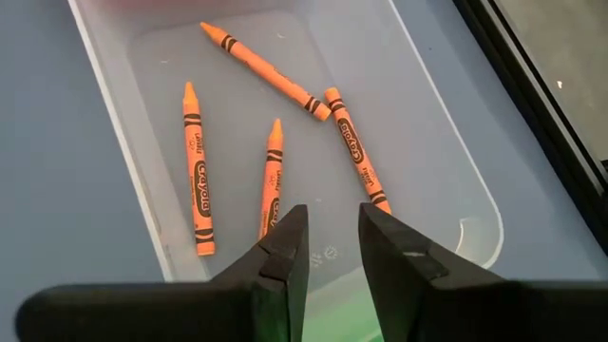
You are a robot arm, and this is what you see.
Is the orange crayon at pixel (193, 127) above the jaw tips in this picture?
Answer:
yes
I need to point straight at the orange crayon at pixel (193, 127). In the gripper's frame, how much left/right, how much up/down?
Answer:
7.0 centimeters left; 2.1 centimeters up
